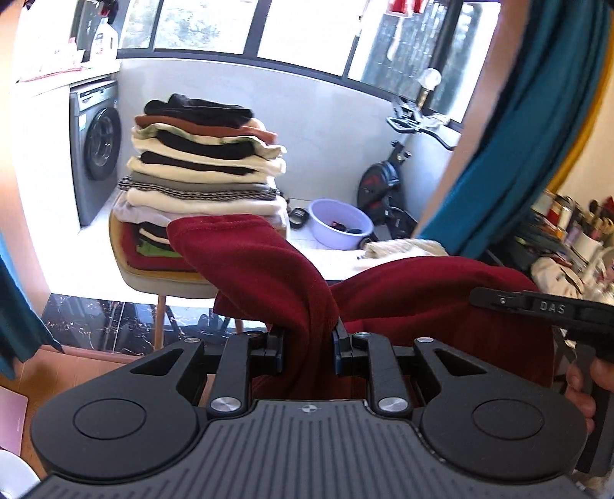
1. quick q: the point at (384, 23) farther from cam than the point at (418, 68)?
No
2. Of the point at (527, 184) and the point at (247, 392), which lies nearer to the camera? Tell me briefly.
Closer: the point at (247, 392)
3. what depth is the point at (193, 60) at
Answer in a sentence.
It's roughly 4.9 ft from the lens.
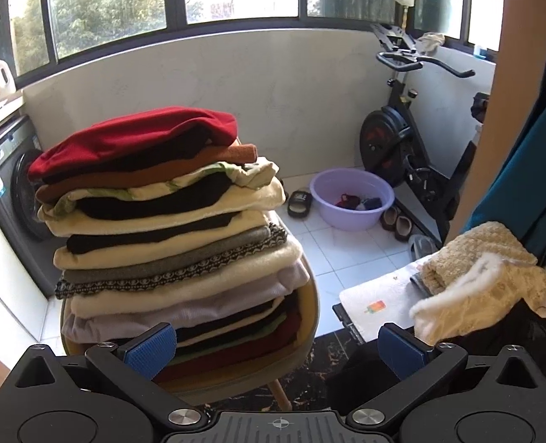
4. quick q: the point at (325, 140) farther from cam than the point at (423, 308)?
Yes
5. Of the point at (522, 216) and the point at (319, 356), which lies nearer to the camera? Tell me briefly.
Closer: the point at (522, 216)
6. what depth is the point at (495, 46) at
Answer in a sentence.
It's roughly 3.9 ft from the lens.
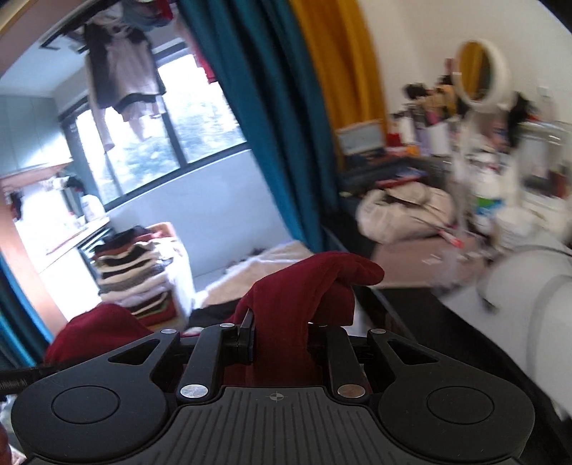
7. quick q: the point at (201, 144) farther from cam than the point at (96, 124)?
Yes
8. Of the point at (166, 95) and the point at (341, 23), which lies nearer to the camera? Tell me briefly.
Closer: the point at (341, 23)
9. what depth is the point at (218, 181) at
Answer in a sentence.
It's roughly 7.9 ft from the lens.
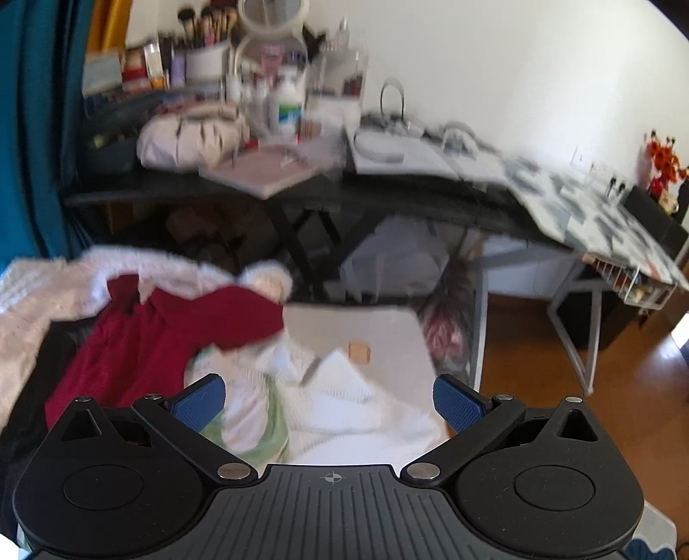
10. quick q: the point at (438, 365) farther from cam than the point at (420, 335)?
Yes
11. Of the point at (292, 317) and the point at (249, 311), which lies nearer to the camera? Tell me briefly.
Closer: the point at (249, 311)
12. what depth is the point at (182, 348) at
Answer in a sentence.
It's roughly 1.3 ft from the lens.
